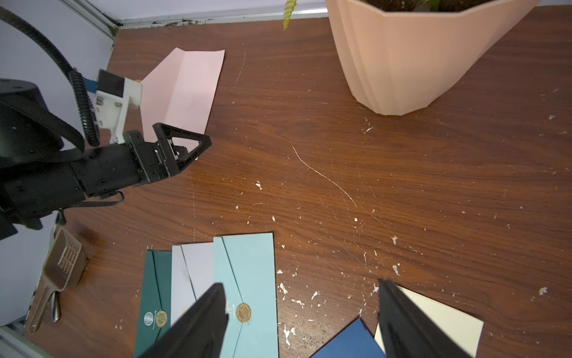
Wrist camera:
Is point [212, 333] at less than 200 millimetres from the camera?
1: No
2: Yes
2: Yes
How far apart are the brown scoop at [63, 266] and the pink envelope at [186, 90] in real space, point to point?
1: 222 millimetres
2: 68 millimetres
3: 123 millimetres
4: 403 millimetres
4: 403 millimetres
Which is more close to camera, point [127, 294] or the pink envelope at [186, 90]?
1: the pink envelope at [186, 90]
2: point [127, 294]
2: point [127, 294]
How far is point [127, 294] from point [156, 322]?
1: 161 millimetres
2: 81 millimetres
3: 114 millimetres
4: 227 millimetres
2: 81 millimetres
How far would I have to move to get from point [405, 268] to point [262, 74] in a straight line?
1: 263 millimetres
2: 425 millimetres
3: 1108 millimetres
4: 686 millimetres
2: 425 millimetres
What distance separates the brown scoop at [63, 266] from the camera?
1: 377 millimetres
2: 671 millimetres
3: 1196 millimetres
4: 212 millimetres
1: 377 millimetres
